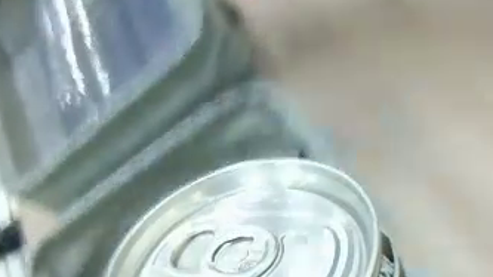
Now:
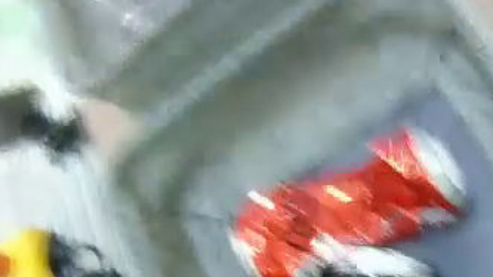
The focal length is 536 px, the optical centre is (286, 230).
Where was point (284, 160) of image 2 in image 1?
hidden
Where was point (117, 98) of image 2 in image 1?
[43, 200]
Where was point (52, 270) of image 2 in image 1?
out of view
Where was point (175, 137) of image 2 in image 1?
[83, 230]
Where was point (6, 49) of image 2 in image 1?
out of view
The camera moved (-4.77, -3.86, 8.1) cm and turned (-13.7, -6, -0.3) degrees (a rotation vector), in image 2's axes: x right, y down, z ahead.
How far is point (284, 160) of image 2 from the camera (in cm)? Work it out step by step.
Same point in image 1: hidden, so can't triangulate
Estimated depth ≈ 33.9 cm
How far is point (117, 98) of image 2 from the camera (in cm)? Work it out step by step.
Same point in image 1: (43, 200)
Lens distortion: too large to triangulate
Estimated depth ≈ 33.1 cm
